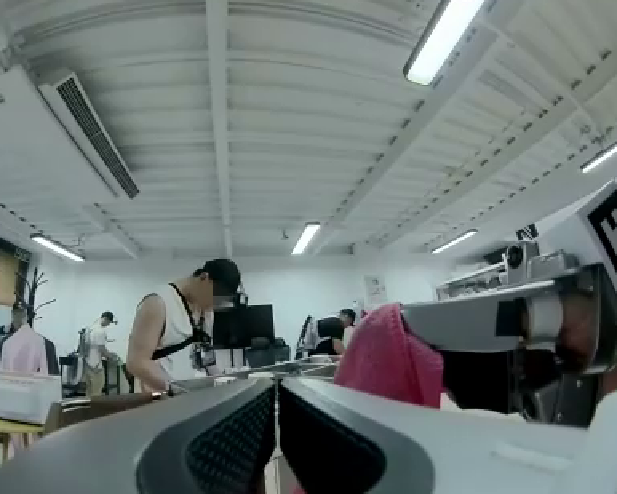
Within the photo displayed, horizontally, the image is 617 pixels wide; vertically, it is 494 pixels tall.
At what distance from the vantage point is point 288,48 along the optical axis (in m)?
1.543

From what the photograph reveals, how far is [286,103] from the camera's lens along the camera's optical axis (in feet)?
6.473

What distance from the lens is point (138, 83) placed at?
1.442 metres

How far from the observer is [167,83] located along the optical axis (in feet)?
5.029

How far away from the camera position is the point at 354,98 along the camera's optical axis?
6.650 feet

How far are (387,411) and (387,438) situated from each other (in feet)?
0.042

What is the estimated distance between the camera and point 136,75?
4.527 ft

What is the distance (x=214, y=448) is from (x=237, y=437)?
0.013 m

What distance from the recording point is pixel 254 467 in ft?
0.255

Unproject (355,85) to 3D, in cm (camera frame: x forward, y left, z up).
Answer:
(191.5, -43.9, 140.9)

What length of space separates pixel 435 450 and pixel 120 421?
9.2 centimetres

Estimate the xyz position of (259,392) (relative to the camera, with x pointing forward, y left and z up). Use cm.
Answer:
(9.0, 1.9, -6.1)

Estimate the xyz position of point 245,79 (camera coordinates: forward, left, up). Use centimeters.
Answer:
(169.3, 47.5, 136.5)

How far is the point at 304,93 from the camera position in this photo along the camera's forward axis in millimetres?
1915

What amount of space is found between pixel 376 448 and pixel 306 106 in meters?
2.383

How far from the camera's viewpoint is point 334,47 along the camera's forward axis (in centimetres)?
158.8
